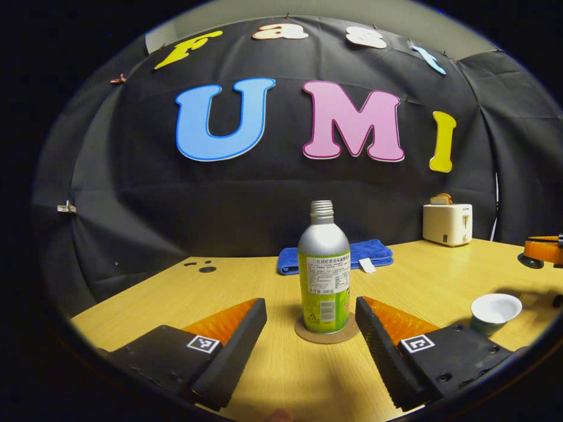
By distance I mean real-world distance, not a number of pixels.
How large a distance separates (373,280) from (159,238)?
580mm

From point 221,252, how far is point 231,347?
18.00 inches

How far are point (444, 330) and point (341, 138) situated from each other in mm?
513

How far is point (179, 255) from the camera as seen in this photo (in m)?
0.502

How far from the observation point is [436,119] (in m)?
0.447

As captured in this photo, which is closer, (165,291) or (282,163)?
(165,291)

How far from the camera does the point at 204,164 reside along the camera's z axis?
0.460m

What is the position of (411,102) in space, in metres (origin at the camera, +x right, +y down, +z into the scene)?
(0.439, -0.451, 0.440)

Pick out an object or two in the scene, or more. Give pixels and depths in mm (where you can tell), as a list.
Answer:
- blue towel (373, 254)
- round coaster (299, 332)
- teacup (495, 312)
- worktop (440, 275)
- toaster (447, 224): 419 mm
- bottle (324, 275): 173 mm

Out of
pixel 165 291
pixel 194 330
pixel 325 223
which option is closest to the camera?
pixel 194 330

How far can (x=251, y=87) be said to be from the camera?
418 millimetres

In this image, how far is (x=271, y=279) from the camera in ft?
1.212

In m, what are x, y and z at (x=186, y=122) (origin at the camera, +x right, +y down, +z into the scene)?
(-0.278, -0.279, 0.424)

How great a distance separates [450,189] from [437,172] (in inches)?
3.98

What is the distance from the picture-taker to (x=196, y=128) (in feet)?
1.407

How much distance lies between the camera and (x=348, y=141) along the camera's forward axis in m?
0.453

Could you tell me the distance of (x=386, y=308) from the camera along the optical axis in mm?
99

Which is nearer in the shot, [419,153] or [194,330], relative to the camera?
[194,330]
